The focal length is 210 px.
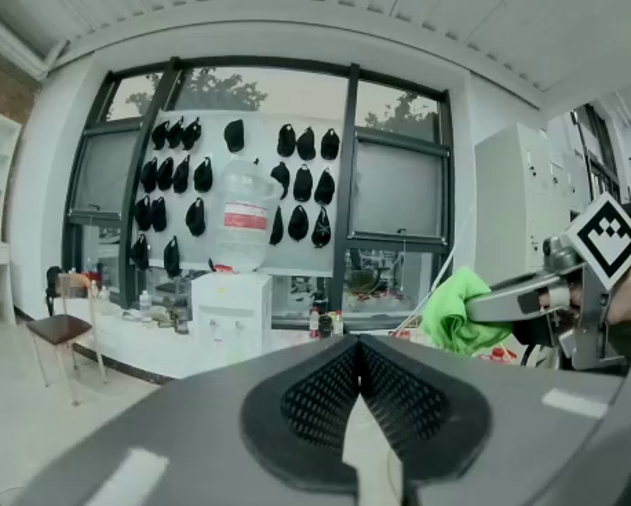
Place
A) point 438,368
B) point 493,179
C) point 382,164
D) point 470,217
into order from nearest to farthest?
1. point 438,368
2. point 493,179
3. point 470,217
4. point 382,164

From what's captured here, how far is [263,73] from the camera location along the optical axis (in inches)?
56.92

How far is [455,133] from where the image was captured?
1.342 m

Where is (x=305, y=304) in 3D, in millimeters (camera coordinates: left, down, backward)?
(85, 399, -1634)

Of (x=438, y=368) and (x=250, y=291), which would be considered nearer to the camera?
(x=438, y=368)

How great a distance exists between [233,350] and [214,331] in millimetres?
113

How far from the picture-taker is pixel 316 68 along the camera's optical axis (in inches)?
55.57

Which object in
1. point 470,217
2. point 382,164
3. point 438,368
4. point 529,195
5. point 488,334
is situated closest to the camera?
point 438,368

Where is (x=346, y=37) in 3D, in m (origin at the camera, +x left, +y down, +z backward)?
(-0.154, -1.634, -1.096)

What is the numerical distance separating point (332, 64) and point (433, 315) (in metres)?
2.097

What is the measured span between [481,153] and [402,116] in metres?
0.773

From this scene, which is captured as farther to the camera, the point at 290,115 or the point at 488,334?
the point at 290,115

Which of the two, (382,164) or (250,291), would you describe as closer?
(250,291)

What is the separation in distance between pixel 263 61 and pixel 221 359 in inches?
85.98

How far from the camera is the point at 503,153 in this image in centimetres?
89.3

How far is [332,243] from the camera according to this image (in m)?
1.484

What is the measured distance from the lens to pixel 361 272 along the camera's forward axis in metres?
1.543

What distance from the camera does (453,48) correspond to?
3.441 ft

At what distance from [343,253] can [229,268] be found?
778 mm

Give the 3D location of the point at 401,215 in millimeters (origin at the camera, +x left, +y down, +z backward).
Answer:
(-651, -280, -1466)

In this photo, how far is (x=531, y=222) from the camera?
0.779 metres

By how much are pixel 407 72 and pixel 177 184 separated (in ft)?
6.978

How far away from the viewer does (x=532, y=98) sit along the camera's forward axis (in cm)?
107.5
